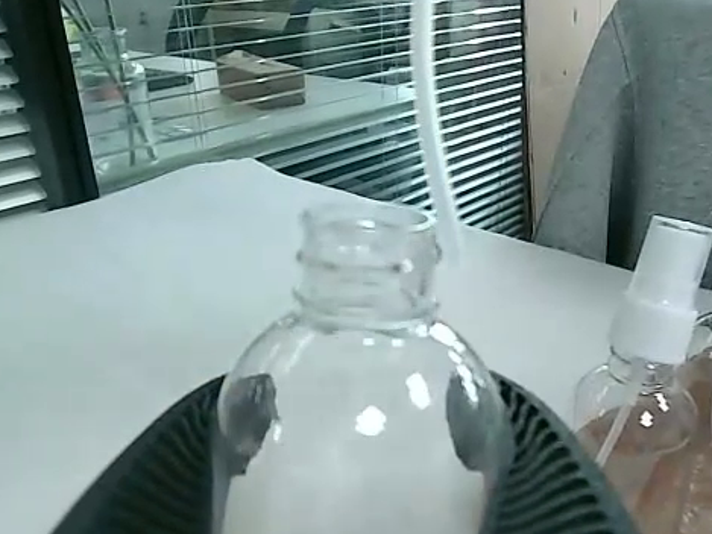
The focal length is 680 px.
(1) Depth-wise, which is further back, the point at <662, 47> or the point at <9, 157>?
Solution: the point at <9, 157>
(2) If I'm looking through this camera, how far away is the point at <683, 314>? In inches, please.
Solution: 7.8 inches
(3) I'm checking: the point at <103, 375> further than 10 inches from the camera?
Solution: yes
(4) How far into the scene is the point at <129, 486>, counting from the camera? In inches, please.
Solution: 3.6 inches
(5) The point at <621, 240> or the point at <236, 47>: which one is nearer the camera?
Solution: the point at <621, 240>
